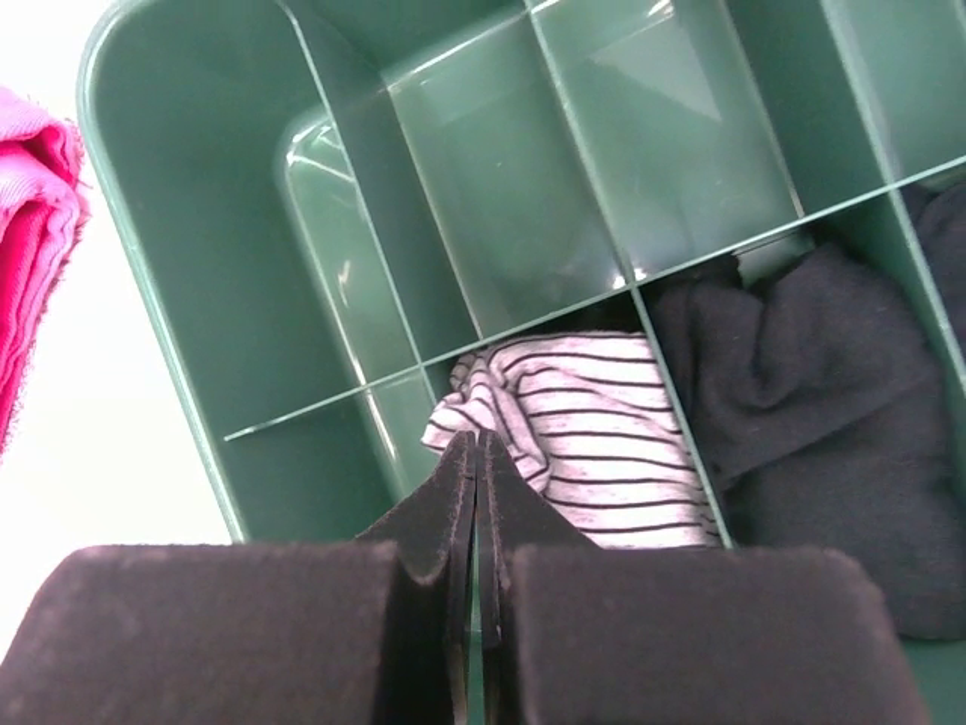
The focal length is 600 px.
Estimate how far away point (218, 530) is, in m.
0.27
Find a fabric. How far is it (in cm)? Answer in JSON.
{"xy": [806, 376], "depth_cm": 14.1}
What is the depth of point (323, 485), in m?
0.20
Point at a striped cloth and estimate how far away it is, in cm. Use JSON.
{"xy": [578, 407], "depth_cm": 14.8}
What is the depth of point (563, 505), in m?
0.15
